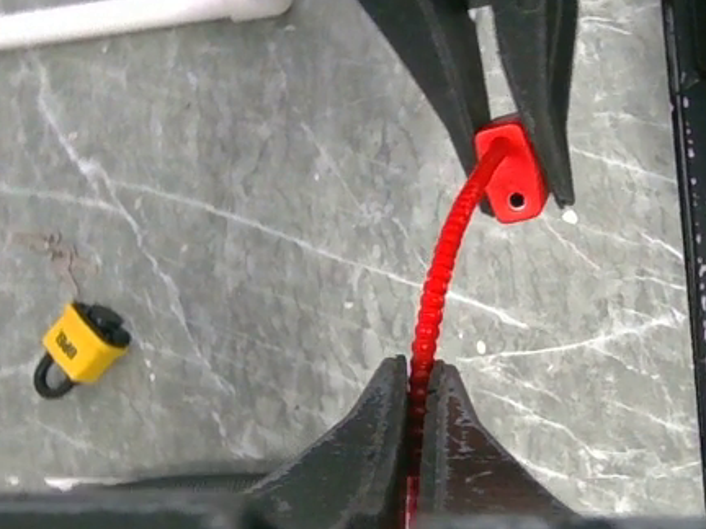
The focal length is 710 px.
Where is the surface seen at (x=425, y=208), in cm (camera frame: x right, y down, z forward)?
(5.2, -3.9, 49.1)

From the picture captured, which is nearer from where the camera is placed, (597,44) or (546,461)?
(546,461)

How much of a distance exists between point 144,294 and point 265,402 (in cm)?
12.3

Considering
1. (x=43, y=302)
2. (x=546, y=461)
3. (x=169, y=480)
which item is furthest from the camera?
(x=43, y=302)

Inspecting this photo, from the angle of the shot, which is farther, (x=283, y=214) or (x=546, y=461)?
(x=283, y=214)

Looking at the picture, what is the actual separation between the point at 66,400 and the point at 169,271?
4.45 inches

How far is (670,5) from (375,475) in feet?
1.662

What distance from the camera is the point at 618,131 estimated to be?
0.472 m

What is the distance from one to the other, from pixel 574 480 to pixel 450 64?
0.961 ft

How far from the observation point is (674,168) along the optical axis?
1.490 ft

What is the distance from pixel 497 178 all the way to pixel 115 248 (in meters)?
0.379

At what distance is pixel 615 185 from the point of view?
46.1 cm

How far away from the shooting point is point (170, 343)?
20.11 inches

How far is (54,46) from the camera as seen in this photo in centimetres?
61.6

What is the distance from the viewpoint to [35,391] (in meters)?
0.527

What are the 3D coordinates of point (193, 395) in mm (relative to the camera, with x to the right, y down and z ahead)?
(-106, 90, 495)

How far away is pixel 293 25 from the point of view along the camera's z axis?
56.5cm

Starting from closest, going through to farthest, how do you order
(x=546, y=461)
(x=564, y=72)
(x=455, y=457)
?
1. (x=455, y=457)
2. (x=564, y=72)
3. (x=546, y=461)

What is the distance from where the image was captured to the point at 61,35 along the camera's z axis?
1.972 ft

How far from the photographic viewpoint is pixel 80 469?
500 millimetres

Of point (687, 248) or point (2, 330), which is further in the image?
point (2, 330)

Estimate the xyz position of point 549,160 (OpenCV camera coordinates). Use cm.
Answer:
(6.7, -3.5, 23.5)

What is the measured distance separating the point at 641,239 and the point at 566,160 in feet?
0.768
